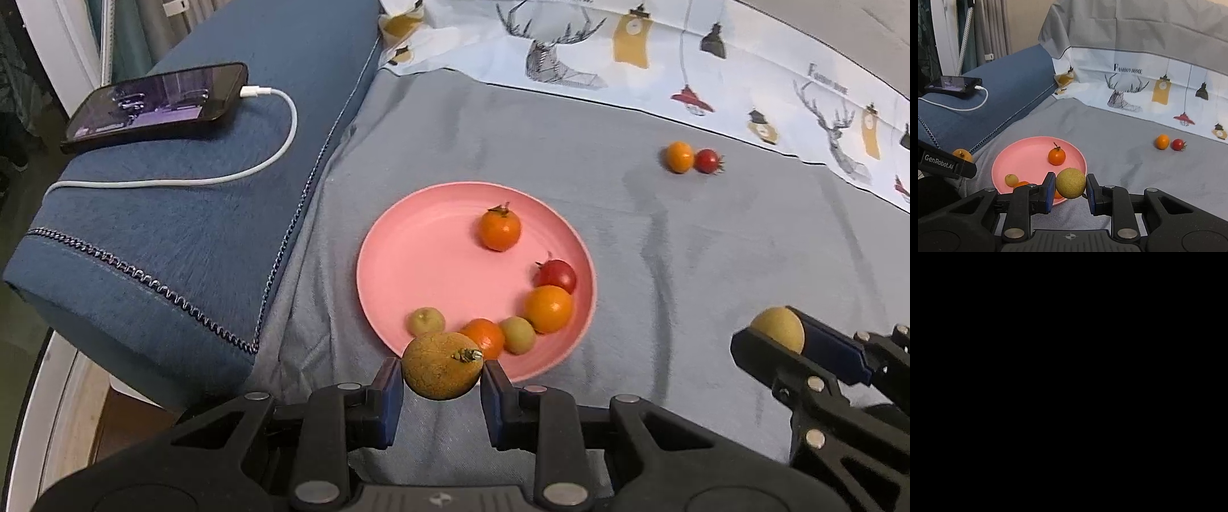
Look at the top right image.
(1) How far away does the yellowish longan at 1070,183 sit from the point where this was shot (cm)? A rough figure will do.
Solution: 13 cm.
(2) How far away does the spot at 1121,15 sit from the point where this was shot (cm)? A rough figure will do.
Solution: 62 cm.
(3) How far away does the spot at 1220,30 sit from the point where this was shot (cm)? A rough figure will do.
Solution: 49 cm.
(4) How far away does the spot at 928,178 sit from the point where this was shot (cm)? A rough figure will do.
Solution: 31 cm.
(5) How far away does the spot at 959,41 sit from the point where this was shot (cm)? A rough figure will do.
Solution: 84 cm.
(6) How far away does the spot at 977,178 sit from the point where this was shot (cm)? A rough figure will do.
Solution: 36 cm.
